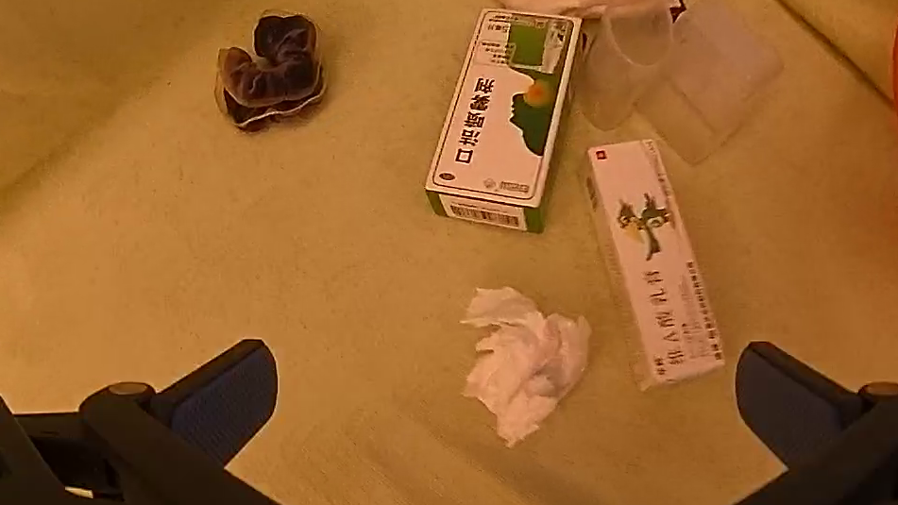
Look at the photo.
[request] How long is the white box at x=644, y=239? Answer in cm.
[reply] approx. 12.0 cm
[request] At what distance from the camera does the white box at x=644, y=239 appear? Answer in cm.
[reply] approx. 32.9 cm
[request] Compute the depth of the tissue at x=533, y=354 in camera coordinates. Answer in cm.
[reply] approx. 30.2 cm
